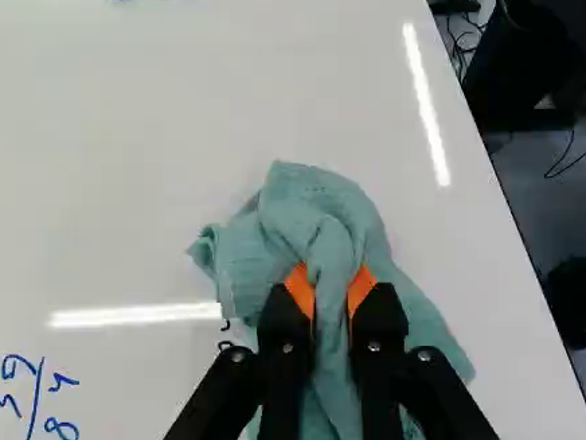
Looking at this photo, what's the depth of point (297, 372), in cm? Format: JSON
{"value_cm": 11.7}
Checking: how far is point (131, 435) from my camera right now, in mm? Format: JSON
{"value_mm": 217}
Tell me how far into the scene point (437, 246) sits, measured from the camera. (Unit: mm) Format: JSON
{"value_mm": 254}
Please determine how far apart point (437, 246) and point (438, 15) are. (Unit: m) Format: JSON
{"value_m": 1.805}
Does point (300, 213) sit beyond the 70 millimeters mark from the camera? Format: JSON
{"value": true}
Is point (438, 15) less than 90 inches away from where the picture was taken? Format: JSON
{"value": true}
